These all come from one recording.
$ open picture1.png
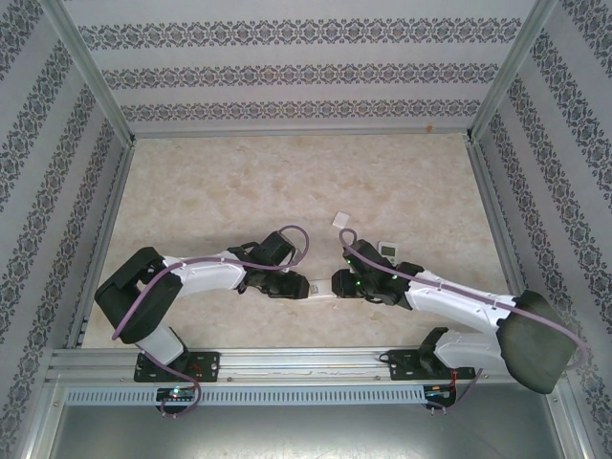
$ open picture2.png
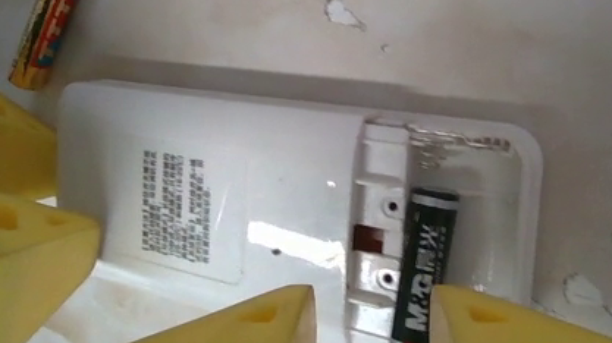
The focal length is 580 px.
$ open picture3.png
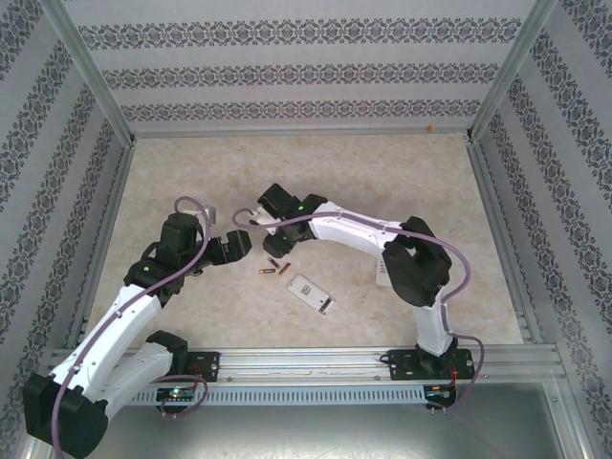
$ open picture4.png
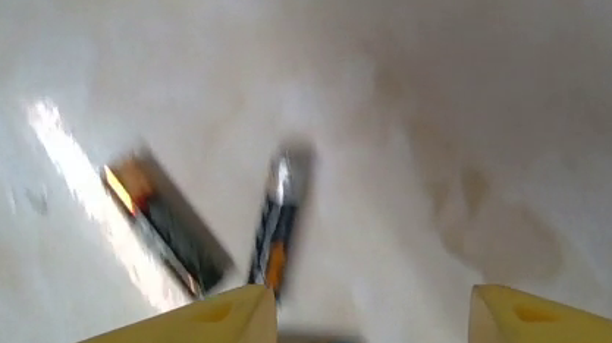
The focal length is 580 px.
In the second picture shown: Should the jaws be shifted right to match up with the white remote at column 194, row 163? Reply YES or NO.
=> NO
